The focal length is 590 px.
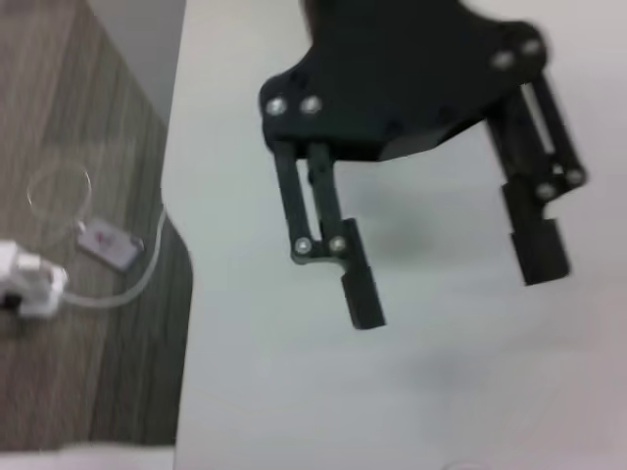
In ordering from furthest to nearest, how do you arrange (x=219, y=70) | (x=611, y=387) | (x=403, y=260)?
(x=219, y=70), (x=403, y=260), (x=611, y=387)

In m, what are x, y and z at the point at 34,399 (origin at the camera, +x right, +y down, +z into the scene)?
(-0.544, 0.310, 1.141)

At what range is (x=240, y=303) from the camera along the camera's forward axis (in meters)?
0.285

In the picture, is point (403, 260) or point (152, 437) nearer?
point (403, 260)

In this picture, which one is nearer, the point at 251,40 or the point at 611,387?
the point at 611,387

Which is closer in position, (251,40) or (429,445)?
(429,445)

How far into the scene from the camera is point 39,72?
1.558m

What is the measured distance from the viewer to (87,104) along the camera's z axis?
57.78 inches

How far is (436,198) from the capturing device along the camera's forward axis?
29.4 cm

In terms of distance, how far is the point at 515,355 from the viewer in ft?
0.822

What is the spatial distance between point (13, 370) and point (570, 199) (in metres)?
1.187

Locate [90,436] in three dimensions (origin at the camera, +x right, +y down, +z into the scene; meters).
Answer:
(-0.414, 0.361, 1.081)

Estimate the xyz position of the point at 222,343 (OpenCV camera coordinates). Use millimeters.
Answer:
(-45, 50, 277)

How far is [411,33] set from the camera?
0.524 feet

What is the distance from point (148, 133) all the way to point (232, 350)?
3.948 feet

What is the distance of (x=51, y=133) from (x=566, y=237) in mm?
1424

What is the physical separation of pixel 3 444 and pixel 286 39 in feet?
3.495

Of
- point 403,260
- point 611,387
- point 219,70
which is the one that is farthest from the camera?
point 219,70

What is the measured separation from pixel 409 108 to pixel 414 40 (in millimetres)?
18

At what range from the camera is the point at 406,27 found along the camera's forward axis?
160 mm

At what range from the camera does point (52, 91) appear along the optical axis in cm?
151.7

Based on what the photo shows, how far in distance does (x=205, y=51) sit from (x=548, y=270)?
274mm

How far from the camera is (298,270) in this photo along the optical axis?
0.288 meters
